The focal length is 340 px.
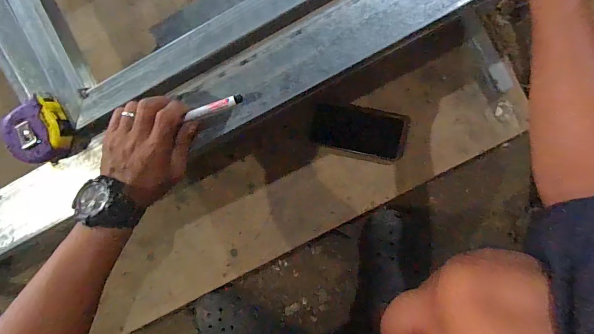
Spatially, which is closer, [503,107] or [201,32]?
[201,32]

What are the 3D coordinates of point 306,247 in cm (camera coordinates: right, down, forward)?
(2.0, 16.0, 66.4)

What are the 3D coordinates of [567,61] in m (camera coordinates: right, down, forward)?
(0.269, -0.105, 0.334)

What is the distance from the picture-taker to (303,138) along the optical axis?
59.7 cm

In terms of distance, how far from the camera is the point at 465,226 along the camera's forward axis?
626mm

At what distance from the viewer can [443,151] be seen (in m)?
0.589

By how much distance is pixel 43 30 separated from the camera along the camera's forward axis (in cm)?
40.2

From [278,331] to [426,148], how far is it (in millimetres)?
451

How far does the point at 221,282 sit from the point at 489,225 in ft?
1.674

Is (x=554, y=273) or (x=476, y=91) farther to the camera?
(x=476, y=91)

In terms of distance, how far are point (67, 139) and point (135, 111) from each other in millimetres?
114

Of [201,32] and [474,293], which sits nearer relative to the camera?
[474,293]

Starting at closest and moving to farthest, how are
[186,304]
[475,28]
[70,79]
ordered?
[70,79] < [475,28] < [186,304]

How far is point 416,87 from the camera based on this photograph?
57.8 cm

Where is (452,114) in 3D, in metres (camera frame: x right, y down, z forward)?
(0.270, -0.092, 0.583)

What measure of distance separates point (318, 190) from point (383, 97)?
0.200 meters

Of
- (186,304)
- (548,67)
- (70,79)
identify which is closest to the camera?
(548,67)

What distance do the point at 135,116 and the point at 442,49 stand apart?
0.481 meters

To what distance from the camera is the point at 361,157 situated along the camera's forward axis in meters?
0.602

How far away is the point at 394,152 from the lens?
597mm

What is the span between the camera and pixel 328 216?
61.5 centimetres

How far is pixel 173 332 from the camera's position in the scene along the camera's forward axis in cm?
67.8

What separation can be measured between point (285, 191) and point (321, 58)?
278mm
